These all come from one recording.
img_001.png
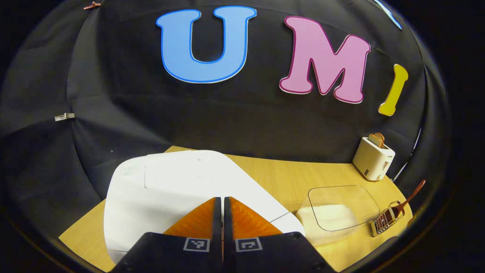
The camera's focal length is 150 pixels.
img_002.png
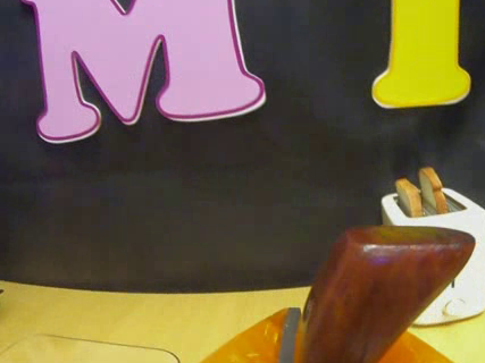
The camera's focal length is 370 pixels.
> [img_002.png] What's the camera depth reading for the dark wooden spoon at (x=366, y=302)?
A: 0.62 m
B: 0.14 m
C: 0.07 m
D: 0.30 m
C
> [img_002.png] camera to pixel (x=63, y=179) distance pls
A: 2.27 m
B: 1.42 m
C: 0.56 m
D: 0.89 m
C
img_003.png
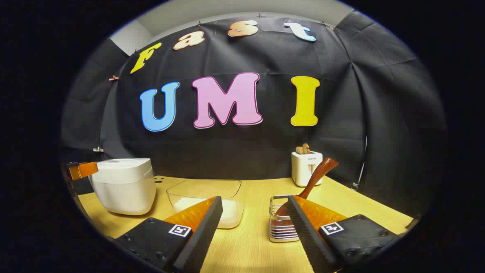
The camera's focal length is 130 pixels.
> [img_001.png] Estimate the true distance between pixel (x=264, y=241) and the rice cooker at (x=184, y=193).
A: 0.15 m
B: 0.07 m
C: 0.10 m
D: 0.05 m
A
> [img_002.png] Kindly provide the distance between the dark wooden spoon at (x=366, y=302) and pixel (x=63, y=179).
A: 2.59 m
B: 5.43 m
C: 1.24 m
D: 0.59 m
D
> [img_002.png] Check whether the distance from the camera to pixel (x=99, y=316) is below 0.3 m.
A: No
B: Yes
A
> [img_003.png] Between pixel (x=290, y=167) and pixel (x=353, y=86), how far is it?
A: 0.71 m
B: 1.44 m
A
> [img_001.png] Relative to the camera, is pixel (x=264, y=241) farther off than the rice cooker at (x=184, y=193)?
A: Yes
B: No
B
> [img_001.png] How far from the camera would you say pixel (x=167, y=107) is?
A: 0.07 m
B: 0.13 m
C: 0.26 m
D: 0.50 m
D
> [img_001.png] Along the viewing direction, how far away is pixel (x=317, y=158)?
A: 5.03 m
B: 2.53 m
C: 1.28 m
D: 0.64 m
D
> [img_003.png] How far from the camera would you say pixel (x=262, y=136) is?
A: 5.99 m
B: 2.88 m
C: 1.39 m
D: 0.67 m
D
